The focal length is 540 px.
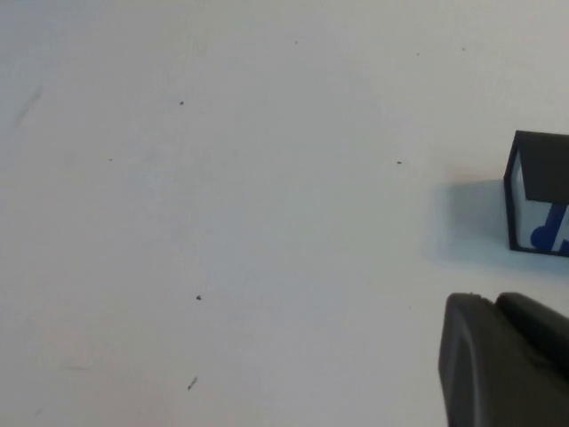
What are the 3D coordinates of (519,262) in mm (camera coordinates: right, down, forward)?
(132, 23, 300)

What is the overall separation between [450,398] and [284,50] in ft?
1.44

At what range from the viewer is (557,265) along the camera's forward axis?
0.29 m

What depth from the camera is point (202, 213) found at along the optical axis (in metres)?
0.35

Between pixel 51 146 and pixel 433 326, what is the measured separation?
0.32 metres

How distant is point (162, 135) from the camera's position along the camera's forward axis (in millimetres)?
421

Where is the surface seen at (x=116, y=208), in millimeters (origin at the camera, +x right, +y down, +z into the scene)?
(-111, -8, 364)

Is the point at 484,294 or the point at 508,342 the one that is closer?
the point at 508,342

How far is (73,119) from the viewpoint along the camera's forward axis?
44.9cm

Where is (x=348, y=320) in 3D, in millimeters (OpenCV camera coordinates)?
(36, 54, 287)

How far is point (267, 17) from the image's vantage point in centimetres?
55.4

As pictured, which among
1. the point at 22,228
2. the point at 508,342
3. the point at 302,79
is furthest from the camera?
the point at 302,79

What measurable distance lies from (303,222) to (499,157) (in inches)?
5.58

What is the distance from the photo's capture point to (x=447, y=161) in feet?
1.20

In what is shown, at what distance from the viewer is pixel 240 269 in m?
0.32

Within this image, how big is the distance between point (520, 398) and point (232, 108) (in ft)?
1.29

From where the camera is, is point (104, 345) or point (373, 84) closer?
point (104, 345)

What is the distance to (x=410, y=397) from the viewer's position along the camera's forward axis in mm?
249

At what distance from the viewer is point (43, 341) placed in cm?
29.3

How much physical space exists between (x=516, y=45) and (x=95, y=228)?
1.238 feet

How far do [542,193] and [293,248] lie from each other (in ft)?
0.45

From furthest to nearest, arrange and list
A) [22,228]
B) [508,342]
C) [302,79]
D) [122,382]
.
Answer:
[302,79], [22,228], [122,382], [508,342]
